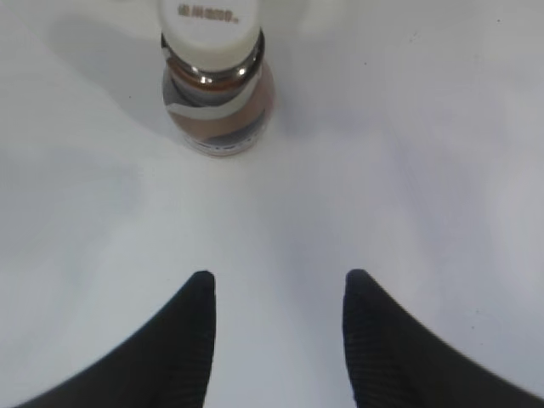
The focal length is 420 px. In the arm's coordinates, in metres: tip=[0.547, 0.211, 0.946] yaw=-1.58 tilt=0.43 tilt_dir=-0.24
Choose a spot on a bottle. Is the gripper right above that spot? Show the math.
Bottle: pixel (218, 82)
Going straight down, the gripper lands at: (251, 246)
Gap right in the picture ≈ -0.020 m
Gap up in the picture ≈ 0.074 m
Picture right, in the arm's axes = (cos(yaw), sin(yaw)) = (cos(-1.58), sin(-1.58)) = (-0.009, -1.000)
Picture up, in the arm's axes = (-sin(yaw), cos(yaw)) = (1.000, -0.009)
Move = gap right · picture right + gap up · picture up = -0.020 · (-0.009, -1.000) + 0.074 · (1.000, -0.009) = (0.074, 0.019) m
Goal = tip + move = (0.547, 0.211) + (0.074, 0.019) = (0.621, 0.230) m
Length of the move = √(0.074² + 0.019²) = 0.076 m
Lined up (within 0.02 m)? 0.076 ≥ 0.02, so no
